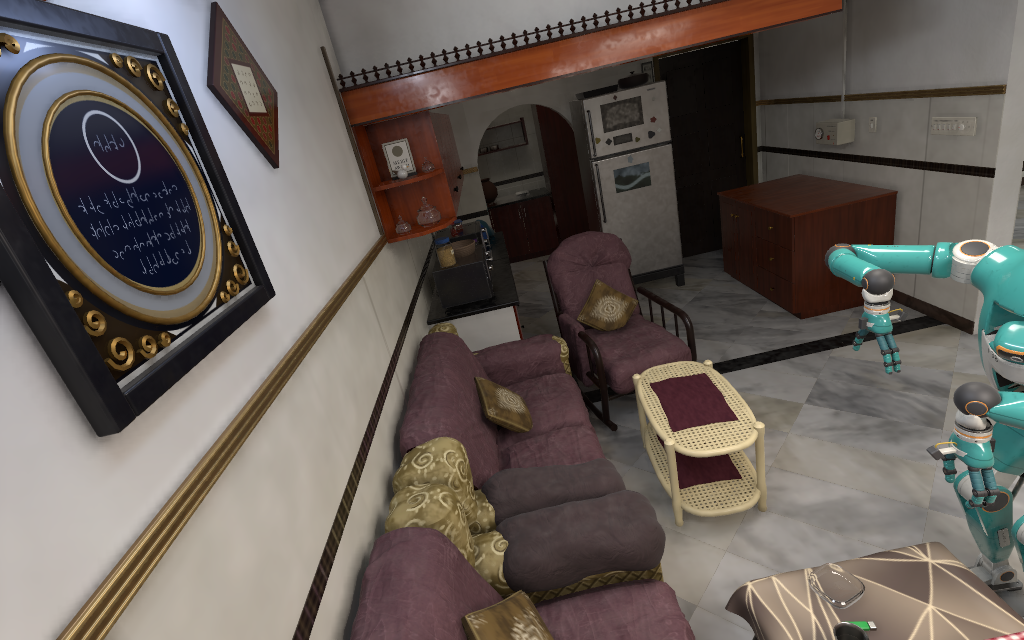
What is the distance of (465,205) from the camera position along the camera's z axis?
5.04 metres

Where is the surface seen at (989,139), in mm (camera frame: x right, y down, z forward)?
(2566, -970, 2755)

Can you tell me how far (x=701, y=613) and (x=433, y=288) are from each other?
8.451 feet

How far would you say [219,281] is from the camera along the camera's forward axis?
1012 millimetres

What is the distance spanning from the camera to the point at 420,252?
3.51 m

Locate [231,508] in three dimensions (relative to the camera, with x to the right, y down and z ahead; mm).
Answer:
(-494, 332, 903)

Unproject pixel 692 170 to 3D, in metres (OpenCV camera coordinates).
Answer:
(1.825, -1.511, 5.182)

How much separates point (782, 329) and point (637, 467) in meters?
1.77

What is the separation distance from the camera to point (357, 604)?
1313 millimetres

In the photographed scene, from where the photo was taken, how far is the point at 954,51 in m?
2.84

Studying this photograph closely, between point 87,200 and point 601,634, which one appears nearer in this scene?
point 87,200

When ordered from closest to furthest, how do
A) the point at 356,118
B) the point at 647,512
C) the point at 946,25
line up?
the point at 647,512 → the point at 356,118 → the point at 946,25

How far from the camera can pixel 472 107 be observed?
4721 mm

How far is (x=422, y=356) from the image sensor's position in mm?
2475

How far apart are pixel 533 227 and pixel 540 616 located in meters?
5.53

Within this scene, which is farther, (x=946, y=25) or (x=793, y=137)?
(x=793, y=137)

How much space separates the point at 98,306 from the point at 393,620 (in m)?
0.88

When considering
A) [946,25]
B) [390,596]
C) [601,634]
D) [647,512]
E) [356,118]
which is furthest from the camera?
[946,25]

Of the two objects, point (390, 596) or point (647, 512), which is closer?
point (390, 596)

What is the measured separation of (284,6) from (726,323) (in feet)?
11.33

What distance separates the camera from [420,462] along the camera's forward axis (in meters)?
1.70

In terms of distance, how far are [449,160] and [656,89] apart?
2021 millimetres

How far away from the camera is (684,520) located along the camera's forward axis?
7.602 ft
